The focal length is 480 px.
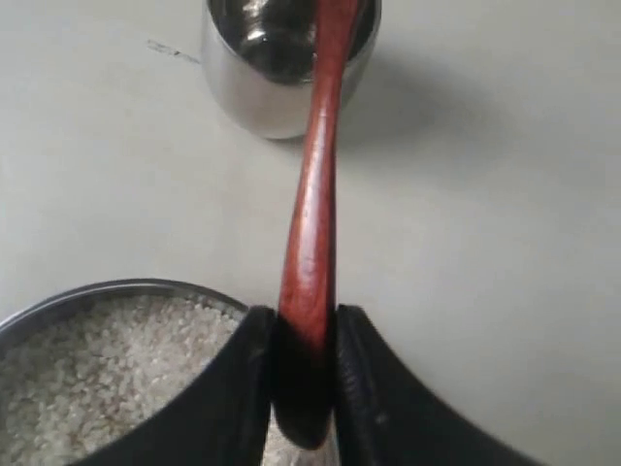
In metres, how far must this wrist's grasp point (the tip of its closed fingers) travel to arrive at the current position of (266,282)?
0.12

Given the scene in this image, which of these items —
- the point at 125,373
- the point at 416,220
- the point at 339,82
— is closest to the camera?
the point at 339,82

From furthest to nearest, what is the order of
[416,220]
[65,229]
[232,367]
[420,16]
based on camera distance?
[420,16]
[416,220]
[65,229]
[232,367]

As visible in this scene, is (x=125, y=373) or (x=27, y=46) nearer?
(x=125, y=373)

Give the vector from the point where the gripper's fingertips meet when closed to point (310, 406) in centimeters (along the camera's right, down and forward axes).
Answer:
(0.1, 0.8, -2.0)

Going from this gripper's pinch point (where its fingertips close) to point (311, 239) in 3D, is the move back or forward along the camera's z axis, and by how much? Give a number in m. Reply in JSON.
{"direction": "back", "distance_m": 0.019}

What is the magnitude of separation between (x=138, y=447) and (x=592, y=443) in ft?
0.88

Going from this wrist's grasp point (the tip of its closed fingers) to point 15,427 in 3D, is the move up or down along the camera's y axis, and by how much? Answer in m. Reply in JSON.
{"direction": "down", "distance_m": 0.044}

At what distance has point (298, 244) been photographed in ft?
0.34

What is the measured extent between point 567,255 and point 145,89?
240mm

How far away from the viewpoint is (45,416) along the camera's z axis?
0.569 feet

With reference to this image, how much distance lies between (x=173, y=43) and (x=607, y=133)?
25.0 centimetres

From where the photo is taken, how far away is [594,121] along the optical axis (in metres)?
0.28

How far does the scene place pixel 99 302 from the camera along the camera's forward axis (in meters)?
0.18

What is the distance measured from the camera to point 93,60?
241 millimetres

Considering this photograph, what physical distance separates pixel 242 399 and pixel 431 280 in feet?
0.62

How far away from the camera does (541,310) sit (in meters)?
0.26

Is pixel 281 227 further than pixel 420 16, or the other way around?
pixel 420 16

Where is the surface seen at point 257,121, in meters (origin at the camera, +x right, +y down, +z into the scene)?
(-0.023, -0.041, 0.213)

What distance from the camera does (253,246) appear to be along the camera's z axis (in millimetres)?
237

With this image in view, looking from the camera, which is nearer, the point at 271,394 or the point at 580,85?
the point at 271,394

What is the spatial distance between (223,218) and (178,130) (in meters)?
0.05

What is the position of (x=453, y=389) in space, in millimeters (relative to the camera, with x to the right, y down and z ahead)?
(72, 88, 241)

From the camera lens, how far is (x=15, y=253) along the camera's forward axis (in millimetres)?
220

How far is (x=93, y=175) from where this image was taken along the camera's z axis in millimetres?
231

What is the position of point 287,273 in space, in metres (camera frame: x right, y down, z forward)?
(-0.005, 0.013, 0.103)
